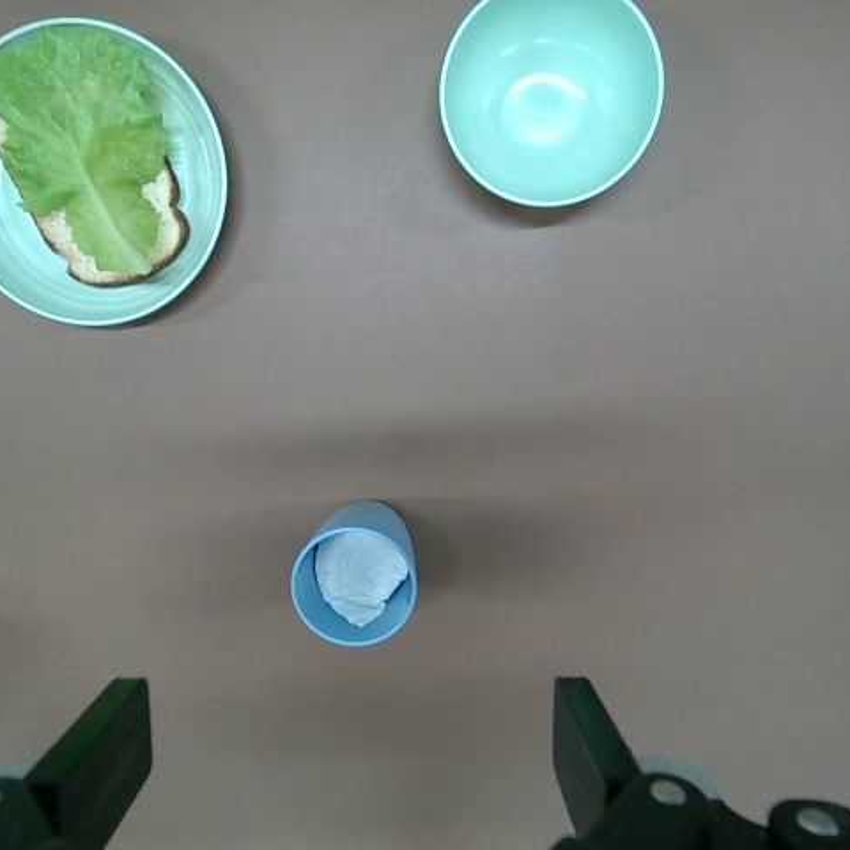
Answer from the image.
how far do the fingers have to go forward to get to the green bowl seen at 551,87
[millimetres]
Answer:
313 mm.
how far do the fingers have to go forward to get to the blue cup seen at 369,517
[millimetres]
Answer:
296 mm.
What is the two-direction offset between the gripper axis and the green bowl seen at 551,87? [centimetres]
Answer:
Right 11.2 cm, up 26.5 cm.
